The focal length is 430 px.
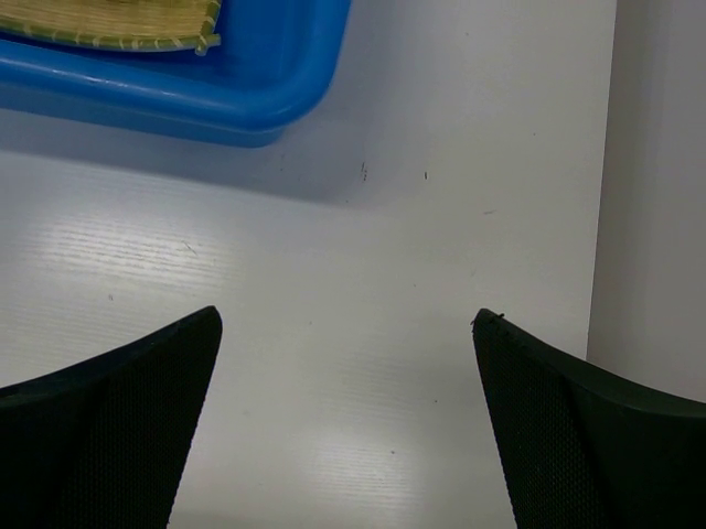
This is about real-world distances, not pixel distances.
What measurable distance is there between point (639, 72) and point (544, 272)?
22.9 cm

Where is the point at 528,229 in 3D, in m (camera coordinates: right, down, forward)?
(0.153, -0.029, 0.398)

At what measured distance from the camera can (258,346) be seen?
0.355 metres

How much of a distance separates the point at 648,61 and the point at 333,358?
0.422 m

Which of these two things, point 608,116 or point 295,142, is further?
point 608,116

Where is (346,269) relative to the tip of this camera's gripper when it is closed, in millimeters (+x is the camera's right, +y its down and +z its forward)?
(-8, -12, 221)

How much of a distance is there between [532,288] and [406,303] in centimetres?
11.9

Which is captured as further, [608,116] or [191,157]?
[608,116]

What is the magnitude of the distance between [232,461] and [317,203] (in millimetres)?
222

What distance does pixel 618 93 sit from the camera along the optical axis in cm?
42.6

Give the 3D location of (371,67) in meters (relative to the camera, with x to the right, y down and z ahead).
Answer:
(0.007, -0.173, 0.386)

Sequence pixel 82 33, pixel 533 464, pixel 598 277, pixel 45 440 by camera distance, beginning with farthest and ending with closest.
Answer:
pixel 598 277 → pixel 82 33 → pixel 533 464 → pixel 45 440

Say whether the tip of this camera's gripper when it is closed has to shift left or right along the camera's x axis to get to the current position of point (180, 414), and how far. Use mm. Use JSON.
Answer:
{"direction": "left", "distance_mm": 44}

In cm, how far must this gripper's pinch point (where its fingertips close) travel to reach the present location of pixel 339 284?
21.9

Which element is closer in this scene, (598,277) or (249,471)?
(249,471)

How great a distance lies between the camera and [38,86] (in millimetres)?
213

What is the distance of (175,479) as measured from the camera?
11.5 cm

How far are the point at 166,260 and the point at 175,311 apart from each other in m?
0.042

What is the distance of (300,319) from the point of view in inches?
14.22

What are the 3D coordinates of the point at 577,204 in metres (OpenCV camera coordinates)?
(0.203, -0.054, 0.406)

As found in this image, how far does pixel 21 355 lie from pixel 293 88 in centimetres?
29.4

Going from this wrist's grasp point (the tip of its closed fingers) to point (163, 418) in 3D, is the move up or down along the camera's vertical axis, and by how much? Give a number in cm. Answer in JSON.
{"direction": "down", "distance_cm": 2.0}

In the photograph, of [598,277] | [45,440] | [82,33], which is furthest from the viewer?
[598,277]

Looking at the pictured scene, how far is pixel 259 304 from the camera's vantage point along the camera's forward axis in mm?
357

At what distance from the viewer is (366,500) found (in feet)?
1.177

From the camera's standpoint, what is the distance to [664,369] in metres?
0.395

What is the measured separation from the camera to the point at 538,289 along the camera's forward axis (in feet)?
1.295
